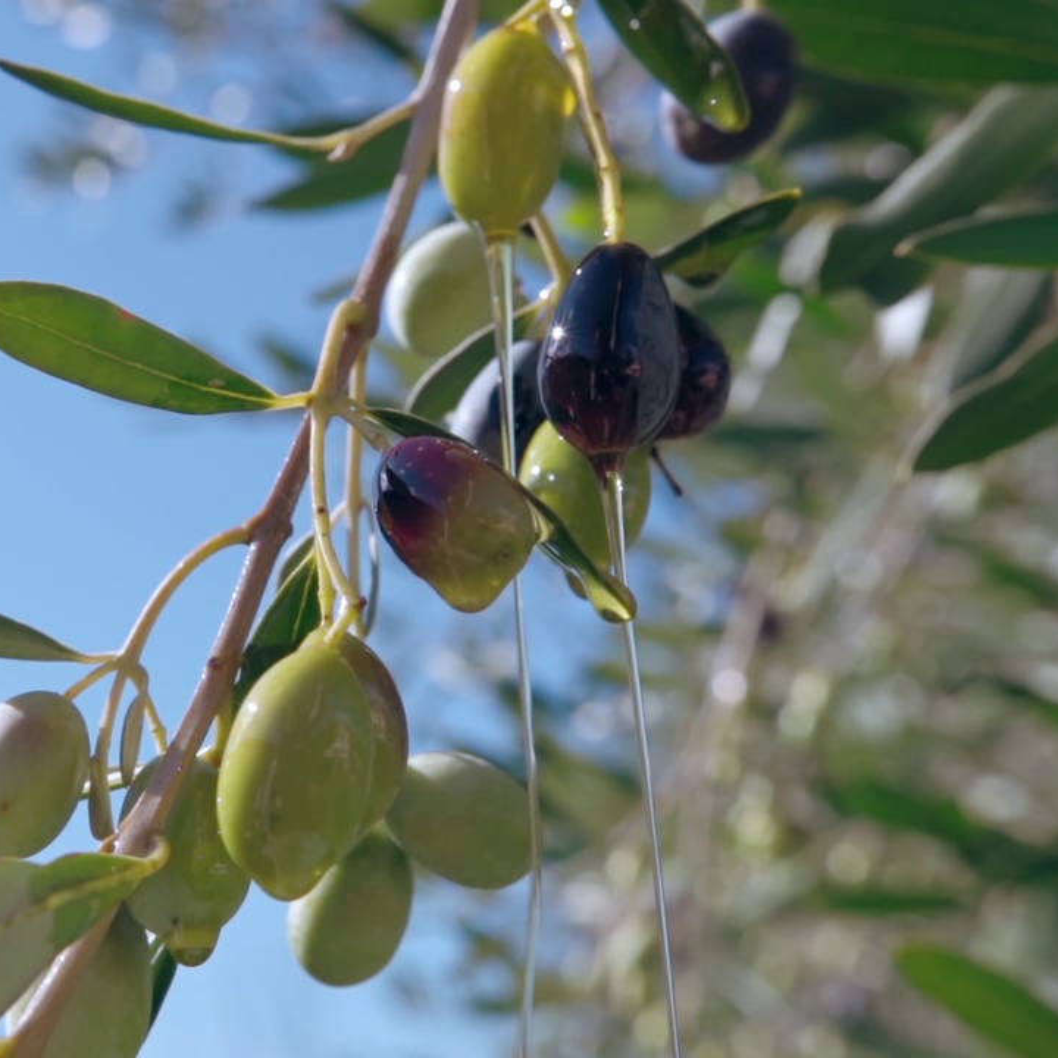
Q: How far are the dark purple olive near (612,354) and the ripening olive near (297,770) from each other (m)?
A: Approx. 0.047 m.
Q: How far are the spot at (247,788) and the olive leaf near (141,108) from each other (m)?
A: Approx. 0.097 m.
Q: How far are the spot at (422,321) and the spot at (443,822) from each other (m)?
A: Approx. 0.060 m.
Q: Check if the olive leaf near (141,108) is closer to camera than the ripening olive near (297,770). True or false?
A: False.
Q: what depth is the spot at (247,788) at
I need it in m.
A: Approx. 0.216 m.
Q: What's the z-distance of the dark purple olive near (612,354) from the camera (m)?
A: Approx. 0.227 m.
Q: The spot at (422,321) is how far from the camera (m)?
A: Approx. 0.280 m.
